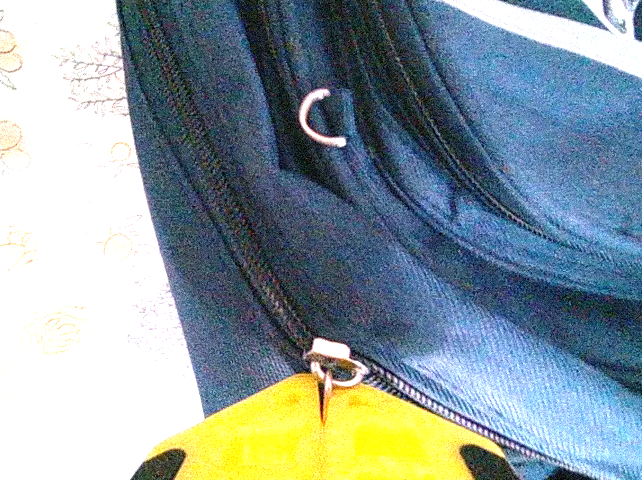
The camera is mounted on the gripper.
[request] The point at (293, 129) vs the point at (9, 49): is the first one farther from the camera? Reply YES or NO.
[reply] NO
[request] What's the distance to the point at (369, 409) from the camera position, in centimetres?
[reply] 7.6
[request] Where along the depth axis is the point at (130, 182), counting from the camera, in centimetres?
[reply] 19.2
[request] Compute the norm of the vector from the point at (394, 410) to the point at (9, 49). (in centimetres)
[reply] 19.6
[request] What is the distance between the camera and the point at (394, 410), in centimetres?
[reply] 7.5
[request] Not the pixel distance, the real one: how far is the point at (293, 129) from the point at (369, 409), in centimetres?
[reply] 8.5
